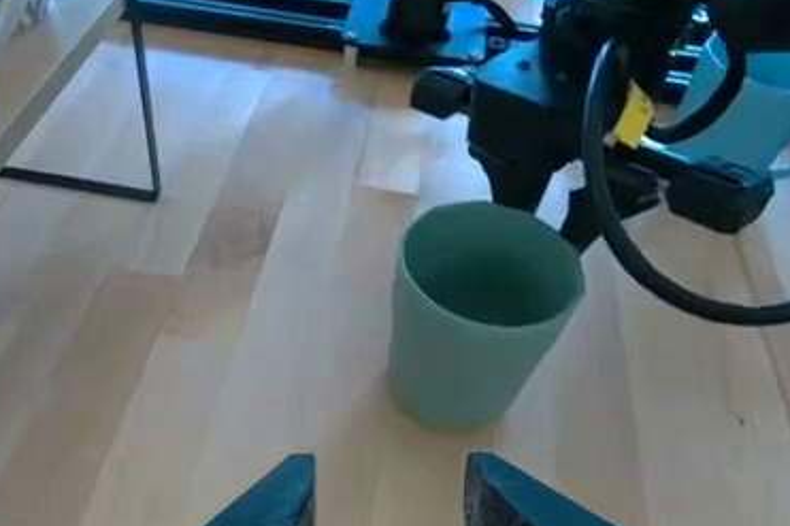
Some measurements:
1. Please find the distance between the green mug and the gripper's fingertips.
Straight-line range from the fingertips to the green mug: 0.289 metres.
